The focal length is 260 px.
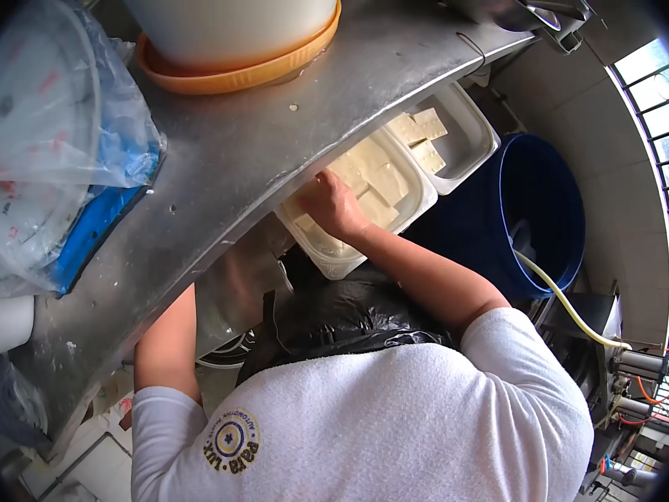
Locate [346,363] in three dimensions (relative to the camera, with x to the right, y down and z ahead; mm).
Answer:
(12, 108, 231)

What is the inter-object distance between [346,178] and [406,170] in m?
0.134

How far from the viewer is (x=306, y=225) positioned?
1.675 ft

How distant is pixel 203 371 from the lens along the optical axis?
4.375 ft

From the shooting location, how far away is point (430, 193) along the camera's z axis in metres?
0.515

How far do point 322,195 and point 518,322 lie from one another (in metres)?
0.354

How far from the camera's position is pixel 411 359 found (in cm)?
21.6

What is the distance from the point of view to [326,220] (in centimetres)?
43.4

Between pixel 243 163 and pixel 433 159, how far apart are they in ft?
1.858

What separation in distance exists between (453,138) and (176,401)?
81.0cm

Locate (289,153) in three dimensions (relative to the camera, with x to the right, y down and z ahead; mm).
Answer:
(-24, -52, 129)

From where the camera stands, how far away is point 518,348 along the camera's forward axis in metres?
0.208

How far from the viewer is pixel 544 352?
194mm

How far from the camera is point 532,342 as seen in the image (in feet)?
0.704

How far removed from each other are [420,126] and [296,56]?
1.819 ft

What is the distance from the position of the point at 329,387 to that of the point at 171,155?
220mm

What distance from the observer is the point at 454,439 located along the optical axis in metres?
0.134

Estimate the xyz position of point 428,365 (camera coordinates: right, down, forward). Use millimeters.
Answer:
(84, 101, 203)
